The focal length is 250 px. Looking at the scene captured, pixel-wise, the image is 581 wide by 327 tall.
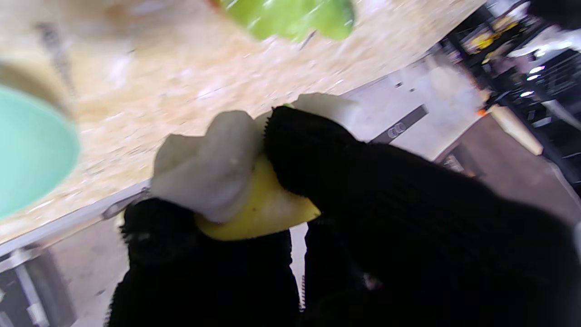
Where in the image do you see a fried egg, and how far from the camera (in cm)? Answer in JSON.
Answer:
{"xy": [227, 177], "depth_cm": 7.3}

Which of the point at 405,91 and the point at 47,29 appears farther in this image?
the point at 405,91

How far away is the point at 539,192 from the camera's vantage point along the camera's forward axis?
788 millimetres

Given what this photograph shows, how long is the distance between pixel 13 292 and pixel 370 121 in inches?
28.16

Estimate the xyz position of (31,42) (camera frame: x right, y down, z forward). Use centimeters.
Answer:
(-12.4, -6.0, 12.1)

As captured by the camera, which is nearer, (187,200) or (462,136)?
(187,200)

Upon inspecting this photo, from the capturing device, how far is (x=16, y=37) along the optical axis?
0.115 metres

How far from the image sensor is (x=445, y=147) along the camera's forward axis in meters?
0.726

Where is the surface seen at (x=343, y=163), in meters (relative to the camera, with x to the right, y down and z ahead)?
(0.016, 0.000, 0.061)

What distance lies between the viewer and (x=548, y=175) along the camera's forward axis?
83.8cm

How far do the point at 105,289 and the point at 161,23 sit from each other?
1.097 ft

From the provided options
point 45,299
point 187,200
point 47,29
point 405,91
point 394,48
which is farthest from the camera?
point 405,91

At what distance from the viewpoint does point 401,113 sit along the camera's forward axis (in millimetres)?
706

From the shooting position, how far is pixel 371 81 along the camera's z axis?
0.712 m

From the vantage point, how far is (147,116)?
0.779 feet

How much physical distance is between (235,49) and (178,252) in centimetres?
19.8

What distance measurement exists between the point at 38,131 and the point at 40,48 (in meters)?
0.055

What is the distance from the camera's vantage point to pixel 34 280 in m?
0.284
